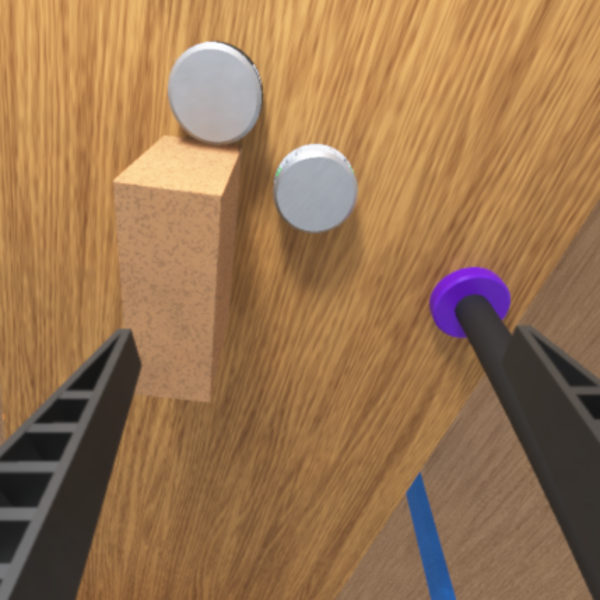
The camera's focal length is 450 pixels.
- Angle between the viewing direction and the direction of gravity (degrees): 31 degrees
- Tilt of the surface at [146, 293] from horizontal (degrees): 0 degrees
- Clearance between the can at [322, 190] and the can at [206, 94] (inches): 2 inches
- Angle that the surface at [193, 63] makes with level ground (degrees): 1 degree
